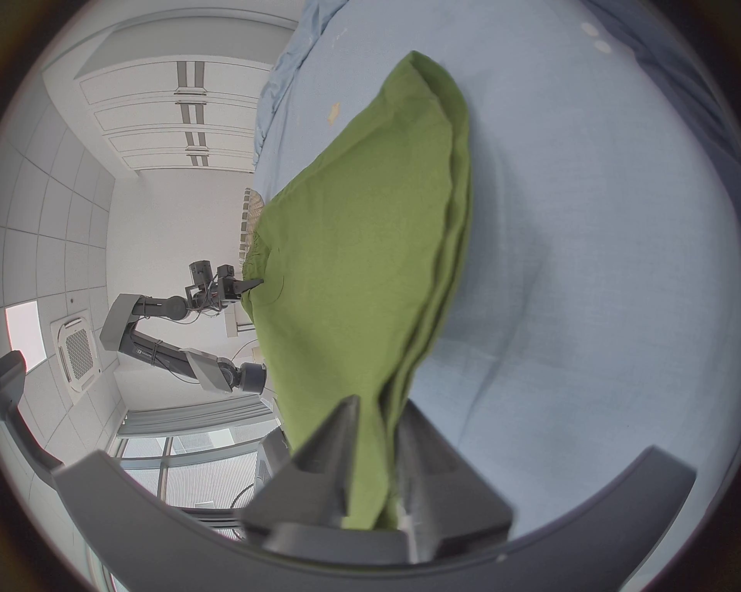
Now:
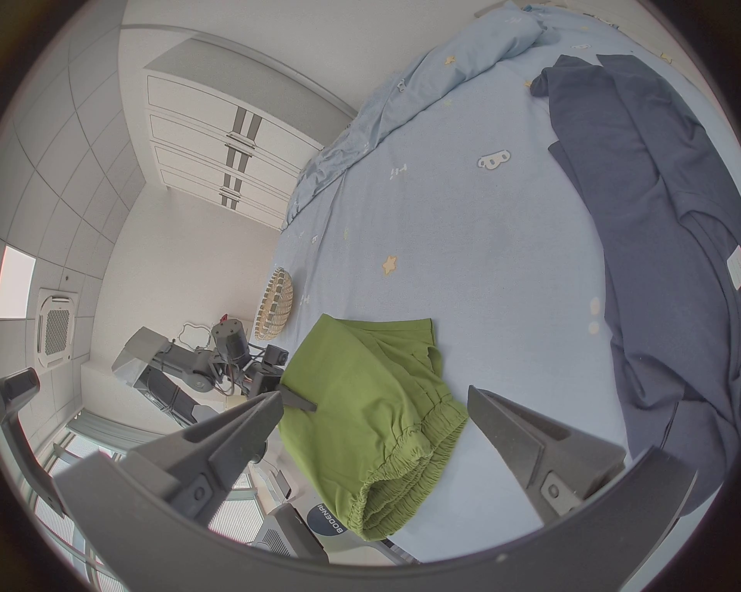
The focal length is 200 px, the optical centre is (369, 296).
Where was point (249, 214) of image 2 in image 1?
[223, 165]
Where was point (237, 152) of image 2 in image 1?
[190, 105]
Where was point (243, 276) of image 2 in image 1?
[236, 230]
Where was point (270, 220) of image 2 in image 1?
[245, 163]
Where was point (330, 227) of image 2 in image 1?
[287, 126]
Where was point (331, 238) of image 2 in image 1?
[288, 135]
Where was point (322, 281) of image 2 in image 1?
[284, 179]
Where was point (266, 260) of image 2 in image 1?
hidden
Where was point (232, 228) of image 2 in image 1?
[211, 185]
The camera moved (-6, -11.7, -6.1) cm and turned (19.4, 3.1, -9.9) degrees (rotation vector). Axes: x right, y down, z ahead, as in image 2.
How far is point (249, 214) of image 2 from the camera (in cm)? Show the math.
Same point in image 1: (223, 165)
Lens distortion: too large to triangulate
Depth: about 213.2 cm
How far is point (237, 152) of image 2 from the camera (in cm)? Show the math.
Same point in image 1: (190, 105)
Lens distortion: too large to triangulate
Depth: about 118.6 cm
